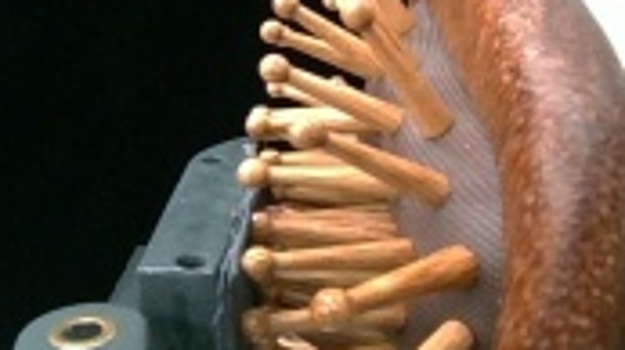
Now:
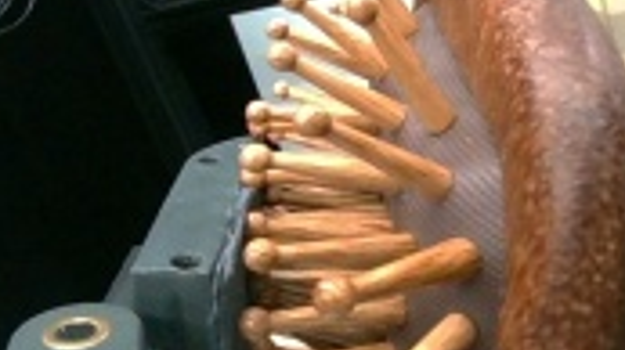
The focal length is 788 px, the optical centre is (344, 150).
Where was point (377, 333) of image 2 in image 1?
moved
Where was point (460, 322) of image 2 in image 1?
moved
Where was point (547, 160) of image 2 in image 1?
moved
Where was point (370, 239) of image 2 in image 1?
moved
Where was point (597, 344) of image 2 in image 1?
on the gripper
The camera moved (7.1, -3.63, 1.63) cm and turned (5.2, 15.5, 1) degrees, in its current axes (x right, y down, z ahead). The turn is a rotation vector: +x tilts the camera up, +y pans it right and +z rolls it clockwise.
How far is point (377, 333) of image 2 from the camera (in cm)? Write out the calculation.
In image 1: it moved, so can't triangulate
Estimated depth: about 8.8 cm
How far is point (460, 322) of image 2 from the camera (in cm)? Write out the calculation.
In image 1: it moved, so can't triangulate
Estimated depth: about 8.1 cm
